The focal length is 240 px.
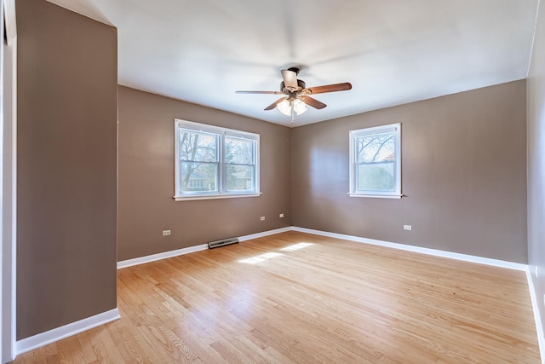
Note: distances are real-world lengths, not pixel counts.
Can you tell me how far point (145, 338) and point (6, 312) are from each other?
93 cm

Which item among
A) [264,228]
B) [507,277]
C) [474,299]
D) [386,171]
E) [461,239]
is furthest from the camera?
[264,228]

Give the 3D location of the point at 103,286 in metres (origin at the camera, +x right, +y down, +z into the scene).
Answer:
(-1.51, 0.93, 2.17)

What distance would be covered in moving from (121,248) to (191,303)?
1.70m

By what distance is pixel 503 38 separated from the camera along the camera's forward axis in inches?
94.3

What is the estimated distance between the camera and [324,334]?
199 cm

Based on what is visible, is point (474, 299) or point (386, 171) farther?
point (386, 171)

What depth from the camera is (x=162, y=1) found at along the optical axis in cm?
194

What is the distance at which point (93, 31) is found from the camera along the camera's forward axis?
2152 millimetres

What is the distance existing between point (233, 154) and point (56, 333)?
3.66 m

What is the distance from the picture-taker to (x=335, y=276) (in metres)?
3.19

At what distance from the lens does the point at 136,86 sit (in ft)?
11.8

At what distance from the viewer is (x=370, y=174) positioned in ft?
16.2

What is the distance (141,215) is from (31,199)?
1.91 m

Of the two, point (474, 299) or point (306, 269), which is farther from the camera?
point (306, 269)

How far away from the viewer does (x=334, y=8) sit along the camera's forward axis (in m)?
2.01

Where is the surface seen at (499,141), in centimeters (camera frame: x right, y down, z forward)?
(332, -60, 354)

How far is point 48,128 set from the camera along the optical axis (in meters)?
1.93

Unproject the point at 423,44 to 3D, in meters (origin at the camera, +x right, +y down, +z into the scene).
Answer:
(1.57, -1.43, 2.52)

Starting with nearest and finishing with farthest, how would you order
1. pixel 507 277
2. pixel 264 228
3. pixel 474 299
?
pixel 474 299, pixel 507 277, pixel 264 228

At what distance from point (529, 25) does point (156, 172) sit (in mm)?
4681

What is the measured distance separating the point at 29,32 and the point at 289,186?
16.9 ft

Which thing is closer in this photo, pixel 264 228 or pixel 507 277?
pixel 507 277
